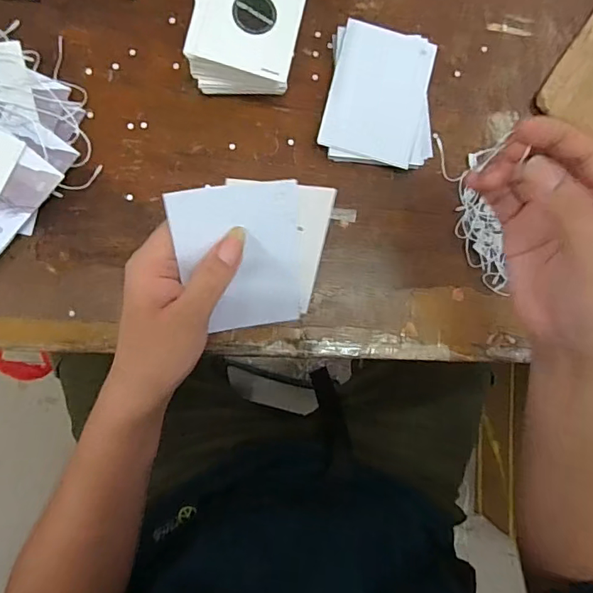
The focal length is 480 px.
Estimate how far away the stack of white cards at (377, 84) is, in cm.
37.2
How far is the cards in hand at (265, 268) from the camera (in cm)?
28.8
